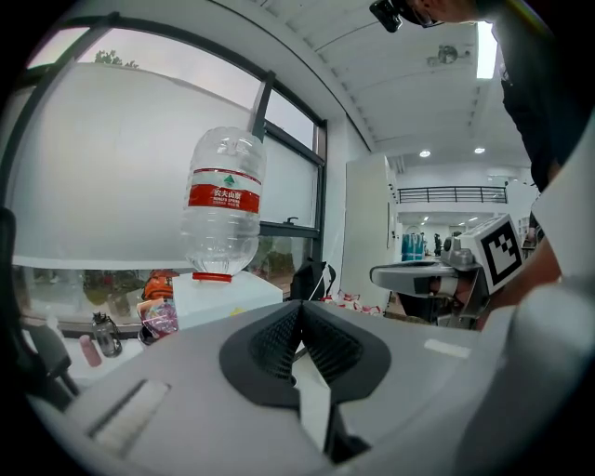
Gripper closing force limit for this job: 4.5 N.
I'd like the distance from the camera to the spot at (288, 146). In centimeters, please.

The depth of the spot at (288, 146) is 114.2 cm.

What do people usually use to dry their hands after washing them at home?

A towel

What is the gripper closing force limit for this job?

4.5 N

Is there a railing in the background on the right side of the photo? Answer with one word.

Yes

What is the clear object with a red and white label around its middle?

It is a large plastic water bottle.

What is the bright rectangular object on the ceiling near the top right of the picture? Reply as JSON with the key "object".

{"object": "ceiling light"}

